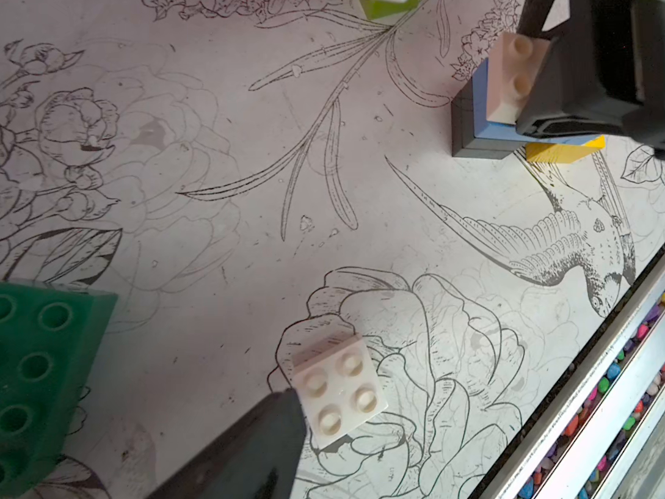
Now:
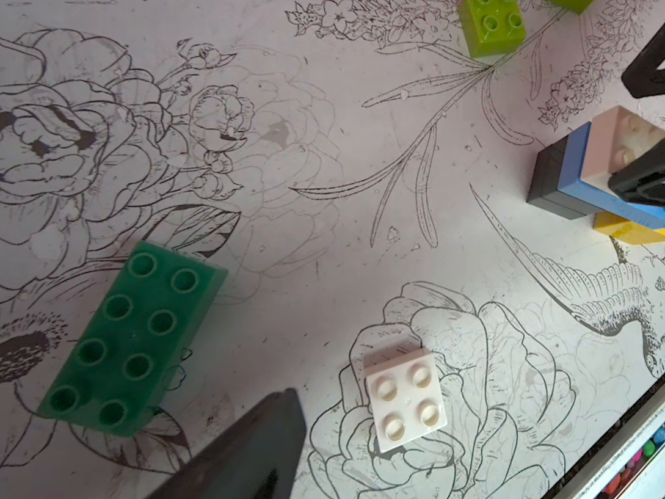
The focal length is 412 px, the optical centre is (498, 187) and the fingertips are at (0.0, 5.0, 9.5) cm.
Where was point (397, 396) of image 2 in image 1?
[328, 390]
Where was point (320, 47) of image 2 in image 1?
[188, 30]
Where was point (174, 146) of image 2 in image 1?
[25, 168]
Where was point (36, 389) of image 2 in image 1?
out of view
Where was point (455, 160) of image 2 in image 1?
[365, 133]
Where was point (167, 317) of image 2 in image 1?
[40, 360]
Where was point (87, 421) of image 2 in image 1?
out of view
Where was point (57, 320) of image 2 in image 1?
out of view
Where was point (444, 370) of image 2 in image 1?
[383, 352]
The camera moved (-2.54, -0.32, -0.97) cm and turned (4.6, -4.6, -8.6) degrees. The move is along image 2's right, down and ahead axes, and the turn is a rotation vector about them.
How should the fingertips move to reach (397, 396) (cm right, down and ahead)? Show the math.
In image 1: (328, 390)
Lens distortion: small
Corrected for the turn = (328, 390) rotated by (-4.6, 4.6, 8.6) degrees = (329, 399)
Parallax in x = 329 - 397 = -68 px
Pixels from centre = 329 - 498 = -169 px
Depth = (focal length * move right - pixels from centre * move ahead) / parallax = (412 * (-2.54) - (-169) * (-0.97)) / (-68) = (-1046.48 - 163.93) / (-68) = -1210.41 / (-68) = 17.8 cm
Right of the camera ~ -4.3 cm
Down from the camera ~ 8.5 cm
From the fingertips = (right, down, depth) - fingertips = (-4.3, 8.5, 17.8) - (0.0, 5.0, 9.5) = (-4.3, 3.5, 8.3) cm
Would closing now pinch that exact spot? no
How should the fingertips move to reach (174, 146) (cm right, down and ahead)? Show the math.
In image 1: (25, 168)
Lens distortion: small
Corrected for the turn = (25, 168) rotated by (-4.6, 4.6, 8.6) degrees = (103, 139)
Parallax in x = 103 - 174 = -71 px
Pixels from centre = 103 - 498 = -395 px
Depth = (focal length * move right - pixels from centre * move ahead) / parallax = (412 * (-2.54) - (-395) * (-0.97)) / (-71) = (-1046.48 - 383.15) / (-71) = -1429.63 / (-71) = 20.1 cm
Right of the camera = (x - centre x) * depth / focal length = (174 - 498) * 20.1 / 412 = -15.8 cm
Down from the camera = (y - centre y) * depth / focal length = (146 - 187) * 20.1 / 412 = -2.0 cm
From the fingertips = (right, down, depth) - fingertips = (-15.8, -2.0, 20.1) - (0.0, 5.0, 9.5) = (-15.8, -7.0, 10.6) cm
Would closing now pinch that exact spot? no
